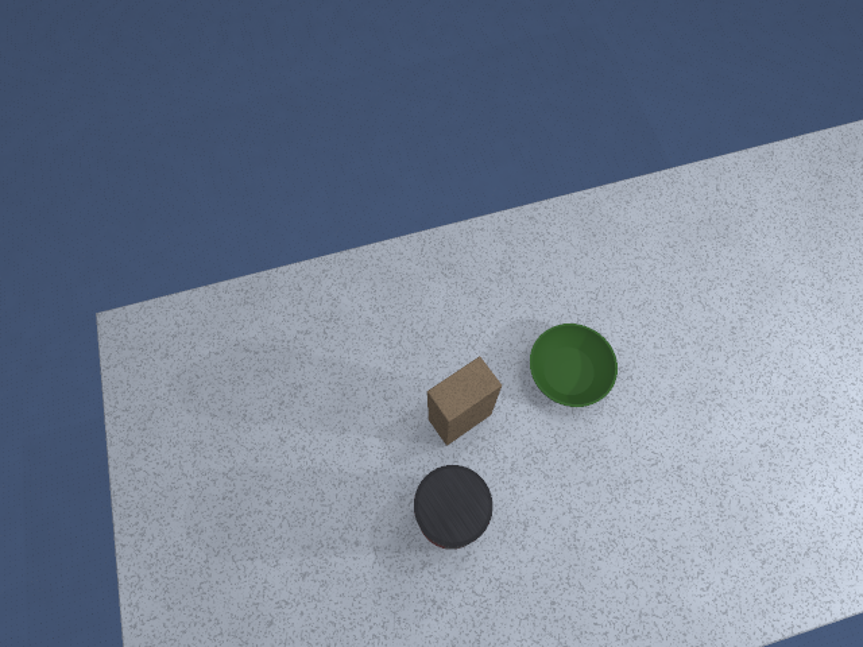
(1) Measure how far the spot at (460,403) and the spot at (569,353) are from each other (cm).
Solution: 20.5
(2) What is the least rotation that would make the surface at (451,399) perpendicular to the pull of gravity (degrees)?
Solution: 0
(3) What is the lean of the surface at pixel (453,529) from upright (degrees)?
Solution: 90
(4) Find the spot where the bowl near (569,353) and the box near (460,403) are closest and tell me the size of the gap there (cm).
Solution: 5.7
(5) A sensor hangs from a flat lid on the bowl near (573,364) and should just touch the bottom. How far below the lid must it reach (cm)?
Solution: 2.6
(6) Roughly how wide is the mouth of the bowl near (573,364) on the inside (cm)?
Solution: 9.5
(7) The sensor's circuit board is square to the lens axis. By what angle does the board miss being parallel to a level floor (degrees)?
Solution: 22
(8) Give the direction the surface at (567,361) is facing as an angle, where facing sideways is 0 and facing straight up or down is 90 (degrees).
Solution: 90
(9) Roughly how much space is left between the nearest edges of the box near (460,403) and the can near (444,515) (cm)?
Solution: 3.7
